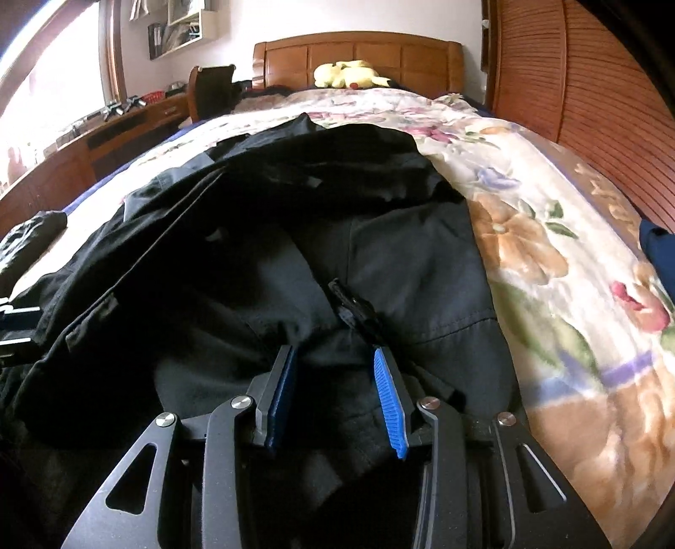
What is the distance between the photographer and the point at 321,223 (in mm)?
216

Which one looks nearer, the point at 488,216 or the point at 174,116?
the point at 488,216

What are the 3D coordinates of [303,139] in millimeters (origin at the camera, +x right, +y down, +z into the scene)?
(-32, -145, 226)

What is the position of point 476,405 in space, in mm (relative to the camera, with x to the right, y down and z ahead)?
(63, 53, 96)

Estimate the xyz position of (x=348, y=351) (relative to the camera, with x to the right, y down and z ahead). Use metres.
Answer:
(0.006, 0.031, 0.121)

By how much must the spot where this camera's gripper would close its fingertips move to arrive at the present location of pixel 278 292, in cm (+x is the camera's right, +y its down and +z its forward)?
(-3.5, -3.3, 2.1)

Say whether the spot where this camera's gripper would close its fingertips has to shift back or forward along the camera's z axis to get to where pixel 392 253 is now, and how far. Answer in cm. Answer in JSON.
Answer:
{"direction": "forward", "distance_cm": 5.8}

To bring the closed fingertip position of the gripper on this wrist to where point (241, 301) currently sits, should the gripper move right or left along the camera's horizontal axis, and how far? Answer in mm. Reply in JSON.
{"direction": "left", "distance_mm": 58}

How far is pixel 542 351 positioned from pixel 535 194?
1.019 feet

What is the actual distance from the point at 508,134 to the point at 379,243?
1.809ft

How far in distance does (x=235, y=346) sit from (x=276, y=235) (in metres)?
0.10

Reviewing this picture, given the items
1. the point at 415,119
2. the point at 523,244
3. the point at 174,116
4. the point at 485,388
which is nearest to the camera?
the point at 485,388

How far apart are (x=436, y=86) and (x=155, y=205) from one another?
1851mm

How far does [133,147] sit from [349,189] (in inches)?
61.25

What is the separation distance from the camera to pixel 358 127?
263 millimetres

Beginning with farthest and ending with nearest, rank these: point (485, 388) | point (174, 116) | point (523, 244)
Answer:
point (174, 116)
point (523, 244)
point (485, 388)

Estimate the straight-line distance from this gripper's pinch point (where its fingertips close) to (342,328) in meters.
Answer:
0.02

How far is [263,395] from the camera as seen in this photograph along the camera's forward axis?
7.5 centimetres

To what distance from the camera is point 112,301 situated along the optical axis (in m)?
0.11

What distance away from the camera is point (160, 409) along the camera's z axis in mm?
104

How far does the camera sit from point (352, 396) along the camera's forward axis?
0.354ft

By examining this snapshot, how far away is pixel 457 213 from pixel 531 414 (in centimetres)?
18.8

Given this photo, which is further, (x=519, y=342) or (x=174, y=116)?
(x=174, y=116)

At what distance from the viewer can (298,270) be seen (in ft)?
0.53

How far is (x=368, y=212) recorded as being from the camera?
0.746 ft

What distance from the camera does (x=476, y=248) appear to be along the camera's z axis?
17.8 centimetres

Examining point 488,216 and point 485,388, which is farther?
point 488,216
